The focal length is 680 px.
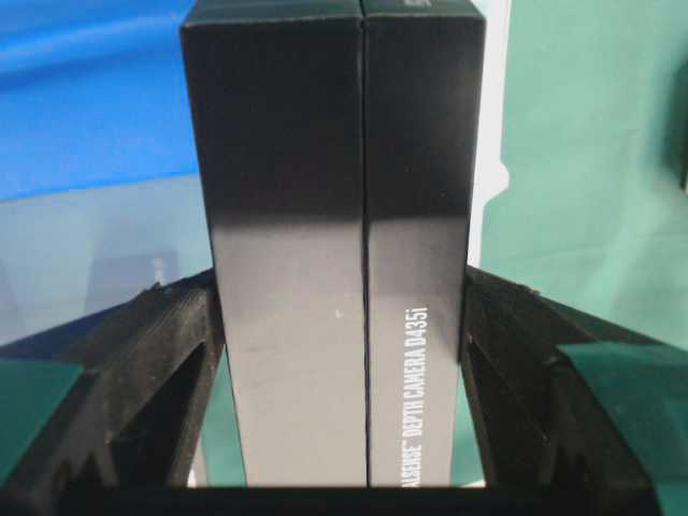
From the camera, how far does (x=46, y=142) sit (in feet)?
1.196

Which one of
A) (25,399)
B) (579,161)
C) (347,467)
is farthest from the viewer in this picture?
(579,161)

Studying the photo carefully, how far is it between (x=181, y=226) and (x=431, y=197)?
320 millimetres

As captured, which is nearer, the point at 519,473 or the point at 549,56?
the point at 519,473

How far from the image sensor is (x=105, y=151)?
14.68 inches

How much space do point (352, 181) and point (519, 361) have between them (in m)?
0.045

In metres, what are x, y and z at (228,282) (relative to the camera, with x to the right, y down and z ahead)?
(-0.021, 0.006, 0.140)

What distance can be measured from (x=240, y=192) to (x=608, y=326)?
0.230ft

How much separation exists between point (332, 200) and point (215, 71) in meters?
0.033

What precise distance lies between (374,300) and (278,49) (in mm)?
56

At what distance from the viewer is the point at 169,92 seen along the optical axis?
36.6cm

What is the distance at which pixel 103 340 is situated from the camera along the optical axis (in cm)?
11.3

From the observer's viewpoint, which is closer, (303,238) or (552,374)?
(552,374)

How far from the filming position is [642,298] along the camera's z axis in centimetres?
56.3

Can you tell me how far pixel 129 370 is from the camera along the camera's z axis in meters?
0.111

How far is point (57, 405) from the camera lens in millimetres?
92

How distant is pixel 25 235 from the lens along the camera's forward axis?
411mm

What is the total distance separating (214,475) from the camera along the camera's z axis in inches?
21.32

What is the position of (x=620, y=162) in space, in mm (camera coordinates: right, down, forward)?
(208, -65, 495)

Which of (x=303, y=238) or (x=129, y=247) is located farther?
(x=129, y=247)

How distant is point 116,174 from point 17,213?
0.069 m

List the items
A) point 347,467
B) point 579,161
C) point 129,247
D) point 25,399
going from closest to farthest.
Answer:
point 25,399 < point 347,467 < point 129,247 < point 579,161

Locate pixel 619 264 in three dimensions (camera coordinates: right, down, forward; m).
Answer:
(0.226, 0.009, 0.540)
